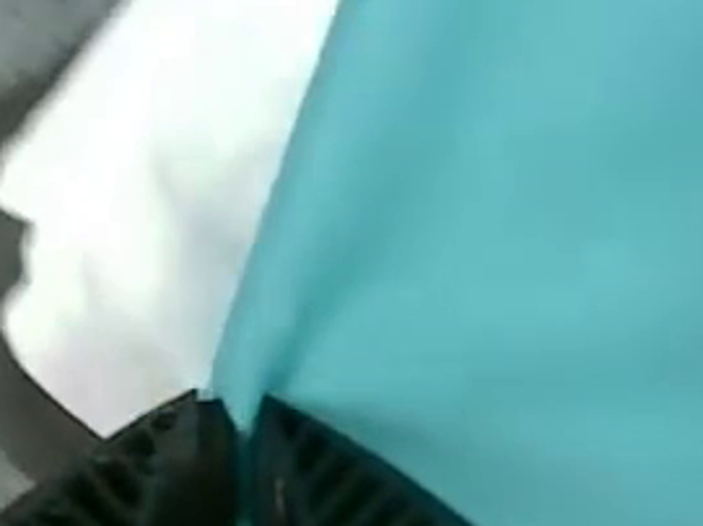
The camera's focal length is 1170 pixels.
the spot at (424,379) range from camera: 16.3 cm
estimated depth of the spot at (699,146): 16.8 cm
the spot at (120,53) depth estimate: 15.8 cm
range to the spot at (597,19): 16.2 cm
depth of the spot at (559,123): 16.3 cm
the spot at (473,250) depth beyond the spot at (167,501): 4.8 cm
